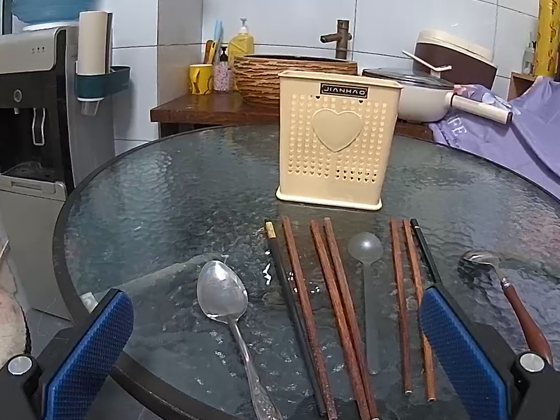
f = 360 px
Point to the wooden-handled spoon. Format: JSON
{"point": [515, 305]}
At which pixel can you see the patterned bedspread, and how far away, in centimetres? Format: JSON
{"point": null, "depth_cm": null}
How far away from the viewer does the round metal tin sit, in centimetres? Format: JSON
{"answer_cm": null}
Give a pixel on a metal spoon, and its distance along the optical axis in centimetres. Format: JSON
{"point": [233, 322], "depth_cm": 24.4}
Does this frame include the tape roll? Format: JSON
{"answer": false}
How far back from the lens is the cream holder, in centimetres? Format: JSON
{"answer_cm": 40.9}
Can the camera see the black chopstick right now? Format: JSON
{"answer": true}
